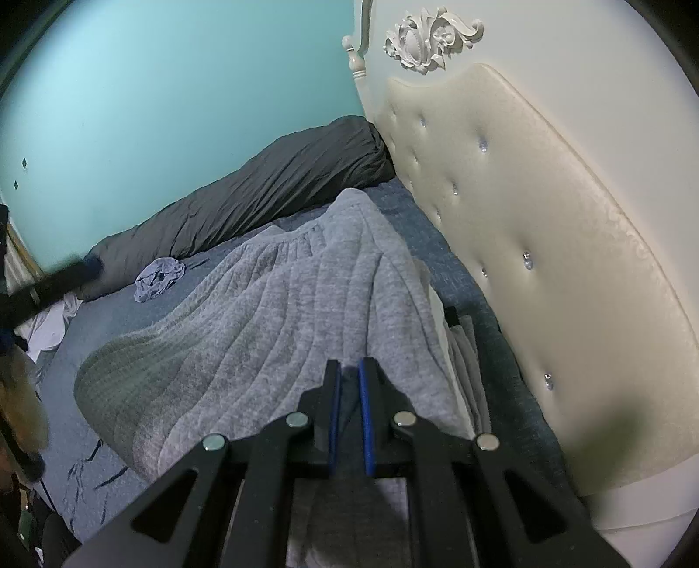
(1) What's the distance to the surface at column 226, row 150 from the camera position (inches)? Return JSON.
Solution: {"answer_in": 38.2}
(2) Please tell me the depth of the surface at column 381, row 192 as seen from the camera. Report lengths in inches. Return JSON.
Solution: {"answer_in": 28.9}
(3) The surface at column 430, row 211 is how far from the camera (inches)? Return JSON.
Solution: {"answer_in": 21.7}
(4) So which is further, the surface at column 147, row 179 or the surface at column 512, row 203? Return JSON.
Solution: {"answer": "surface at column 147, row 179"}
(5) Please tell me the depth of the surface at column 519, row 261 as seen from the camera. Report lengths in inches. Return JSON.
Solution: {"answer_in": 9.9}
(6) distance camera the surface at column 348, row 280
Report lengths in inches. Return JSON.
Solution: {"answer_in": 5.9}
